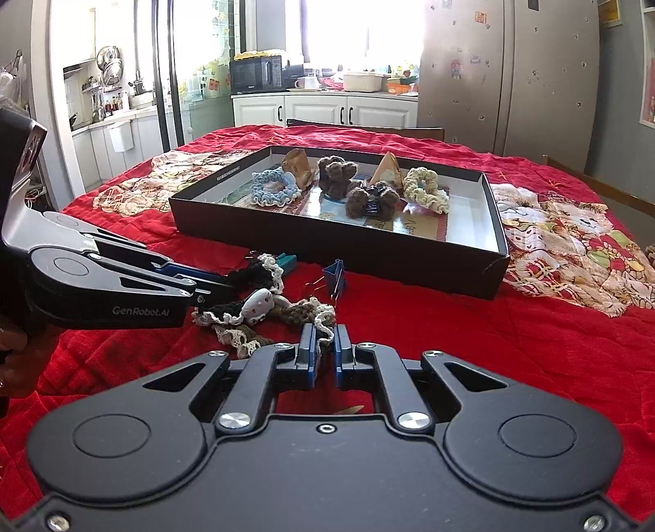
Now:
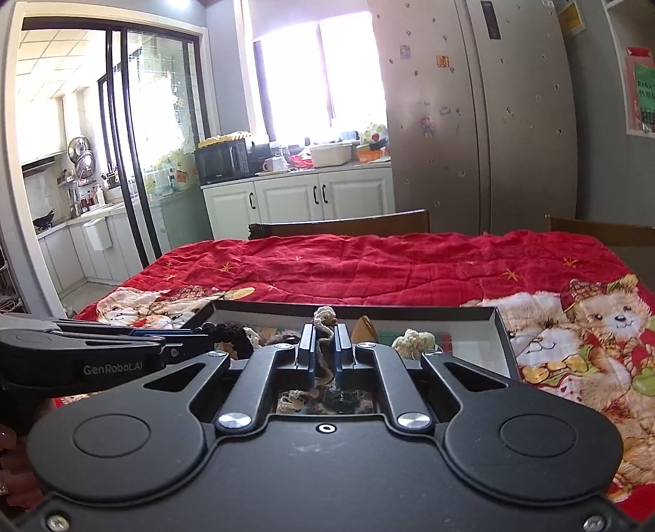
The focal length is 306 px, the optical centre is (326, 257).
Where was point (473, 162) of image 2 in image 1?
[494, 110]
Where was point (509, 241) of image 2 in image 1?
[507, 160]
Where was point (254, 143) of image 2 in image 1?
[289, 62]
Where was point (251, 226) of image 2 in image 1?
[288, 121]
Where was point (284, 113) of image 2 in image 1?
[321, 39]
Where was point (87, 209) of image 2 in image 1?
[110, 113]
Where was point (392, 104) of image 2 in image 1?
[428, 45]
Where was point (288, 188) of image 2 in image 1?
[317, 106]
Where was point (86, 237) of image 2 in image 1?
[107, 139]
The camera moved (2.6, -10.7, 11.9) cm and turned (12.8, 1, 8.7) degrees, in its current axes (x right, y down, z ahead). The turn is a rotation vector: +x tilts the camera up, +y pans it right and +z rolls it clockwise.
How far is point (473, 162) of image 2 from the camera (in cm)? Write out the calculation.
Match in image 1: (494, 110)
Lens distortion: too large to triangulate
Depth ≈ 116.4 cm
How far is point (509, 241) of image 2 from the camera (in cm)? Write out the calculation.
Match in image 1: (507, 160)
Lens distortion: too large to triangulate
Depth ≈ 46.7 cm
